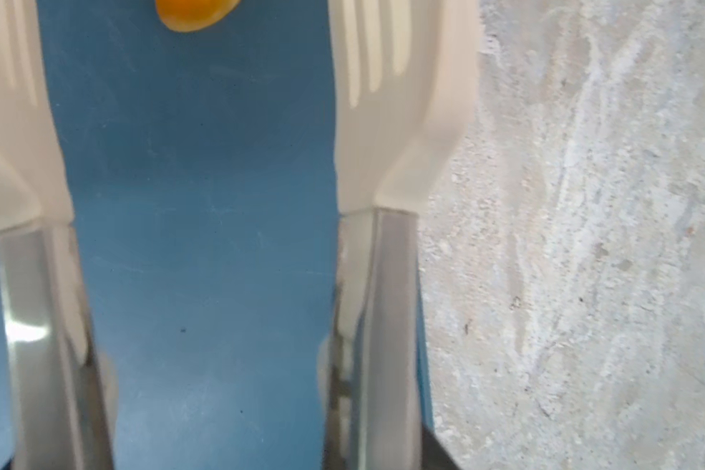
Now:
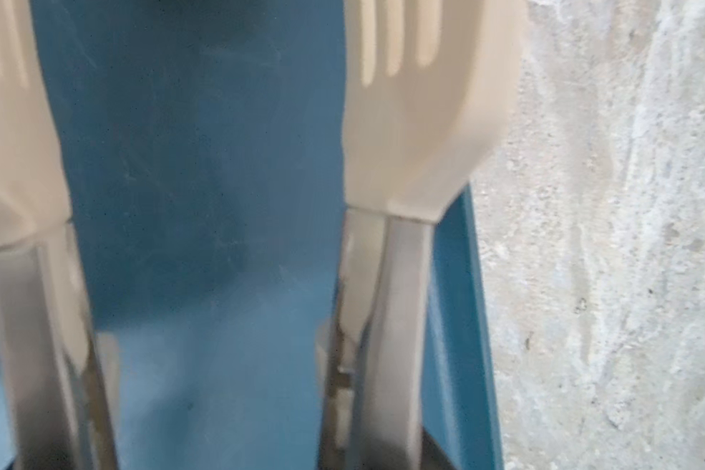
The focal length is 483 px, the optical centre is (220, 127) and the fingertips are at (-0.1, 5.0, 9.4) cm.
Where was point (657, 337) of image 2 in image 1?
[587, 341]
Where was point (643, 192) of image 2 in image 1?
[574, 213]
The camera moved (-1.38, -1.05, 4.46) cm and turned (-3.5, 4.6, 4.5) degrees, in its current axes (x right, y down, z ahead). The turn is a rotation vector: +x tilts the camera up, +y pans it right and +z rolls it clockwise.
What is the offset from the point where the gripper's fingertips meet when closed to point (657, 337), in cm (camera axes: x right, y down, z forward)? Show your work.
In image 1: (587, 341)
Lens distortion: small
Without the rotation = (587, 341) rotated by (3.5, -4.6, -4.5) degrees = (535, 271)
Parallax in x = 535 − 657 = -122 px
Pixels from centre = 535 − 220 = 315 px
Depth = (focal length × move right − pixels from centre × move ahead) ÷ parallax = (483 × (-1.38) − 315 × 4.46) ÷ (-122) = (-666.54 − 1404.9) ÷ (-122) = -2071.44 ÷ (-122) = 17.0 cm
Right of the camera ≈ 15.5 cm
Down from the camera ≈ 6.9 cm
Offset = (right, down, depth) − fingertips = (15.5, 6.9, 17.0) − (-0.1, 5.0, 9.4) = (15.6, 1.9, 7.6) cm
Between the fingers? no
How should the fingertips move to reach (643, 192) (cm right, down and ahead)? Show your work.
In image 1: (574, 213)
Lens distortion: small
Without the rotation = (574, 213) rotated by (3.5, -4.6, -4.5) degrees = (520, 154)
Parallax in x = 520 − 643 = -123 px
Pixels from centre = 520 − 220 = 300 px
Depth = (focal length × move right − pixels from centre × move ahead) ÷ parallax = (483 × (-1.38) − 300 × 4.46) ÷ (-123) = (-666.54 − 1338) ÷ (-123) = -2004.54 ÷ (-123) = 16.3 cm
Right of the camera ≈ 14.4 cm
Down from the camera ≈ 2.0 cm
Offset = (right, down, depth) − fingertips = (14.4, 2.0, 16.3) − (-0.1, 5.0, 9.4) = (14.5, -3.0, 6.9) cm
Between the fingers? no
